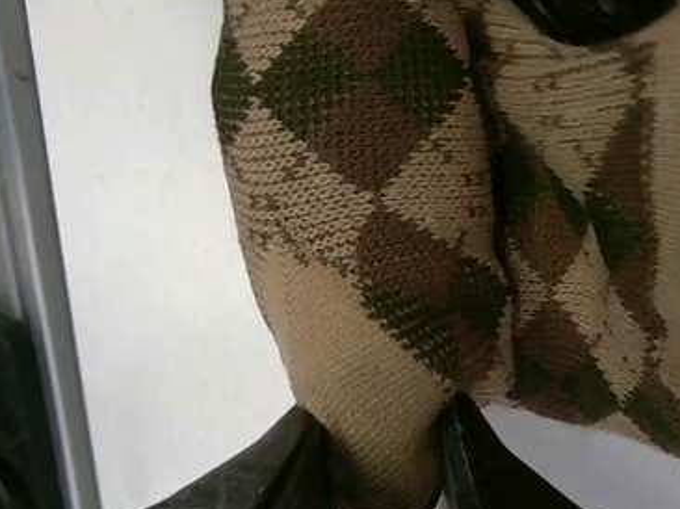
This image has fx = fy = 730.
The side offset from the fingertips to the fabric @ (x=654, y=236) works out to 4.0 cm right.
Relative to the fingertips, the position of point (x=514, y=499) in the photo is lower.
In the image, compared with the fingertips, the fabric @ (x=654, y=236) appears higher.
